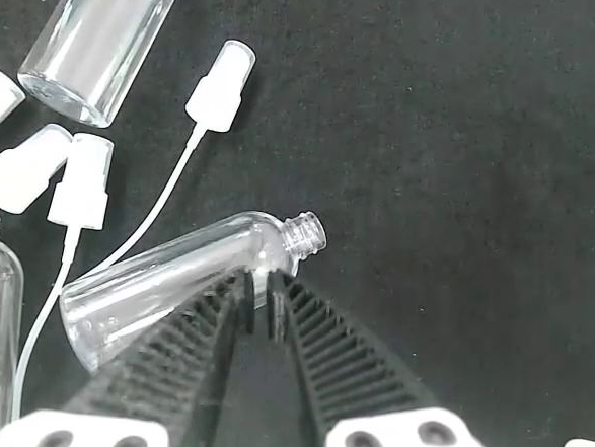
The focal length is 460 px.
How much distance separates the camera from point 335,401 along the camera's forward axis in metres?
0.087

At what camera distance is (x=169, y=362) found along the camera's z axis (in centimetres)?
9.5

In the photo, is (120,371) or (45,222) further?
(45,222)

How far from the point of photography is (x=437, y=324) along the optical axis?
22.7 centimetres

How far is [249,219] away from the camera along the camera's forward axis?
192 millimetres

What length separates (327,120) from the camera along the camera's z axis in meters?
0.237

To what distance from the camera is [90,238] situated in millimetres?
210

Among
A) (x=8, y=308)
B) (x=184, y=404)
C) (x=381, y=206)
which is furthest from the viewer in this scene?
(x=381, y=206)

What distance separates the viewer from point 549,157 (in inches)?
9.80

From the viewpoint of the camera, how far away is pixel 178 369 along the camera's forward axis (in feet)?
0.306

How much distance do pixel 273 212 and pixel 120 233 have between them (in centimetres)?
7.3

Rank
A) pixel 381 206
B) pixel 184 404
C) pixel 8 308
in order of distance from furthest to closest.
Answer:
pixel 381 206 > pixel 8 308 > pixel 184 404

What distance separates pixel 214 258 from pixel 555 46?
0.225 metres

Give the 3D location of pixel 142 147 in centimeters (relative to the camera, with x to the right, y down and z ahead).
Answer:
(-7.5, -3.7, 22.1)

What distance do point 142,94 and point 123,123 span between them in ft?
0.057

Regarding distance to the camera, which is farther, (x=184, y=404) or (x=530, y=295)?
(x=530, y=295)

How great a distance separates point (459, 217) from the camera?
0.237 metres

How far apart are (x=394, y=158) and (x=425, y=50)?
6.4cm

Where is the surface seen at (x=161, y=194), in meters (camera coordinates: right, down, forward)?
(-0.065, -0.014, 0.219)

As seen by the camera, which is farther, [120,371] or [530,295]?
[530,295]

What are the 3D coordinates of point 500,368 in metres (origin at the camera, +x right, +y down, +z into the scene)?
(0.098, 0.070, 0.227)

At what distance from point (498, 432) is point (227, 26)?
241 mm

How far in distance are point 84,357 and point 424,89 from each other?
205 millimetres
